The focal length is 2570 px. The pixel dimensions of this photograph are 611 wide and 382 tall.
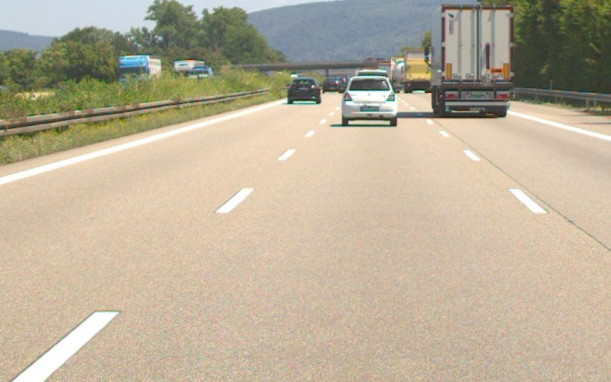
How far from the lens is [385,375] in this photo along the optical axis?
1296 centimetres

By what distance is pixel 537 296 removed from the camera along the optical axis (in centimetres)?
1749

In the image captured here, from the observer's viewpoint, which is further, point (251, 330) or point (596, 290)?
point (596, 290)

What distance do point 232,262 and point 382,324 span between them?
16.2 ft

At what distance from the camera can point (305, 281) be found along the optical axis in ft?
61.5

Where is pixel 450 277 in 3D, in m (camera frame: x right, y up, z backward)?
(1.08, -0.65, -19.24)

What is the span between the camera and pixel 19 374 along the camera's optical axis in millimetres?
12978

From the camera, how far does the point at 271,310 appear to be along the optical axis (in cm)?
1646

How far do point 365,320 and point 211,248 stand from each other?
659cm

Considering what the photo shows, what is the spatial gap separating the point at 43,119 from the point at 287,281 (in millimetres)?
31843

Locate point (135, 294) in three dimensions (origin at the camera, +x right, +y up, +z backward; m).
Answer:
(-1.16, -0.70, -17.68)

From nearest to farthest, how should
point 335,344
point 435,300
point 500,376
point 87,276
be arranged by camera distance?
point 500,376 → point 335,344 → point 435,300 → point 87,276

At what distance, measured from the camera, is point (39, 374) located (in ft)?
42.2

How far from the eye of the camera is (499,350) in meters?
14.1

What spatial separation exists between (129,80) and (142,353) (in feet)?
208

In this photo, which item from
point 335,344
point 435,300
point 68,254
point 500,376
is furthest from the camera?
point 68,254

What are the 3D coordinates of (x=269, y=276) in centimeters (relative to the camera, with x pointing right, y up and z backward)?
(-27, -64, -1932)

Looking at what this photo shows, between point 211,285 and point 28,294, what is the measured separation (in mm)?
1408

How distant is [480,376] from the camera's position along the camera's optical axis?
12895 millimetres

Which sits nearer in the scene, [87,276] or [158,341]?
[158,341]

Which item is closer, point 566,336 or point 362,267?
point 566,336

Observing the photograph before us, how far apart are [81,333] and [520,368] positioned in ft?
9.91

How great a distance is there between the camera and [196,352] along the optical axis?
14.0 meters
